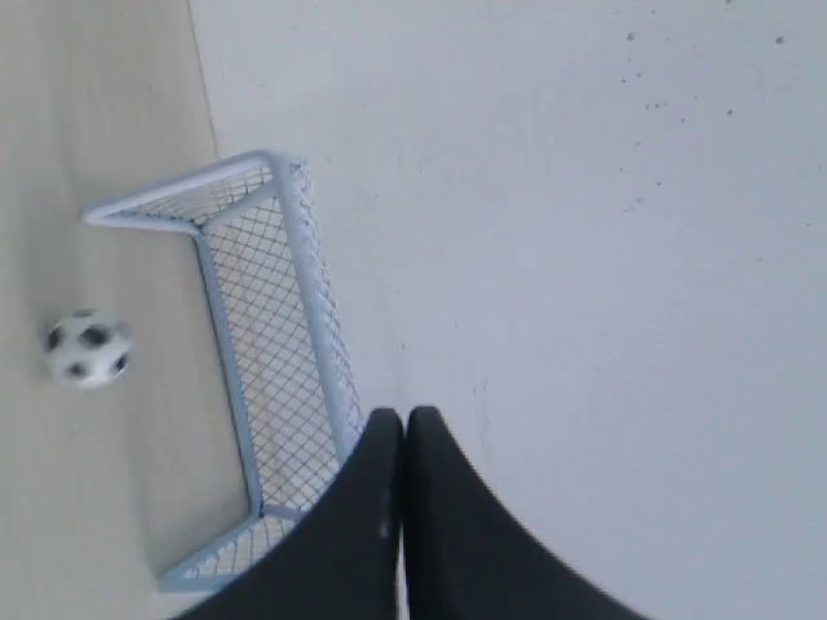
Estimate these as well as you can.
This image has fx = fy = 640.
If the camera pans right, does the ball at 87,345 leave the frame earlier or later than whatever is at the centre right now?
Earlier.
Suppose a light puff of air blows the goal at 242,207 slightly toward the camera's right. Do the goal at 242,207 and the ball at 87,345 end up closer together or further apart?
Further apart.
